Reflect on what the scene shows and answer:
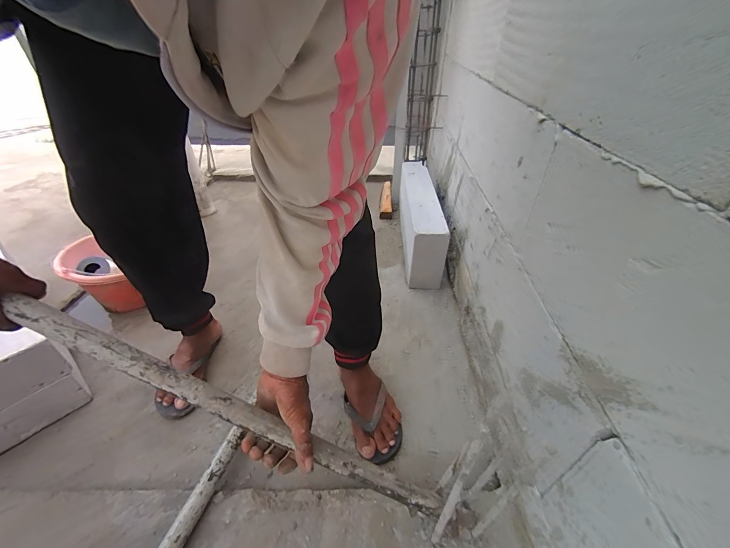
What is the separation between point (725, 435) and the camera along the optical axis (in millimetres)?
210

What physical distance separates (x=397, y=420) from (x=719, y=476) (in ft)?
1.57

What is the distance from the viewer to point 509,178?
0.58m

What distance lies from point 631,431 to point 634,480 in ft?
0.13

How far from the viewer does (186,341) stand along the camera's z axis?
2.400ft

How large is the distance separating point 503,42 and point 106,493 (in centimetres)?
110.2

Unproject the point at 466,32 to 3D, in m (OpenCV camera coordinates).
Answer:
(0.289, -0.689, 0.897)

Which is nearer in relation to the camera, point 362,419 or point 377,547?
point 377,547

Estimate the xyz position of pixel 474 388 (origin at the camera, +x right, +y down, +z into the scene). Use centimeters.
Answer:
(24.3, 25.4, 69.9)

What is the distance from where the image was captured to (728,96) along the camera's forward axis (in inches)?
8.42

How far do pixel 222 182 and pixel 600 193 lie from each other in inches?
67.81

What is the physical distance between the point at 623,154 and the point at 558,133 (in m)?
0.13

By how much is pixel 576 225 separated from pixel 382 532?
52.5 centimetres

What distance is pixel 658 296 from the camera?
0.875ft

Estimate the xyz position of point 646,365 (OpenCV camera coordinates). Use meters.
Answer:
(0.245, 0.079, 0.273)

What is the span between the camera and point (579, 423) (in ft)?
1.17

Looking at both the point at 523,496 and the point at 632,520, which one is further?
the point at 523,496

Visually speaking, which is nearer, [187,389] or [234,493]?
[187,389]

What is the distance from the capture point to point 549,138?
0.44 m

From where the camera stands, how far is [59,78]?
427 millimetres

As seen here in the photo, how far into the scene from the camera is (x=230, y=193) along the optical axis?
1658 mm

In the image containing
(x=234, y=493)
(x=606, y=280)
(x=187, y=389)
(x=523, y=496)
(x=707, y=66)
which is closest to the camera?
(x=707, y=66)

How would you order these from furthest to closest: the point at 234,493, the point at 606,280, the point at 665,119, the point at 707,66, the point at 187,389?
the point at 234,493 > the point at 187,389 > the point at 606,280 > the point at 665,119 > the point at 707,66
